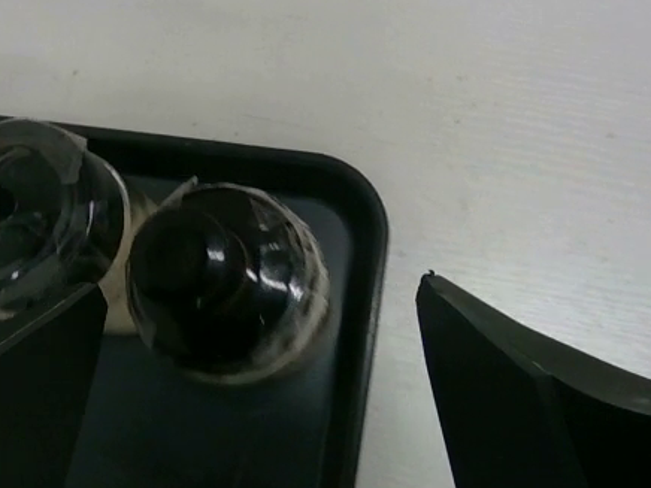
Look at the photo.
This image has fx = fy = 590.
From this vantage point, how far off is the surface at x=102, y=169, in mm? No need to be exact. 190 mm
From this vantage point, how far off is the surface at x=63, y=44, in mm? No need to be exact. 317 mm
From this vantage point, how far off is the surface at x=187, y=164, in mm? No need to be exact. 282 mm
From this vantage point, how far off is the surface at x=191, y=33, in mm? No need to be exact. 314 mm
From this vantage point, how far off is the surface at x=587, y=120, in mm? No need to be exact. 292 mm
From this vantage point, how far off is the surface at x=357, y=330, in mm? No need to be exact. 260 mm
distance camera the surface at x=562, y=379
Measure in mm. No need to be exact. 84 mm
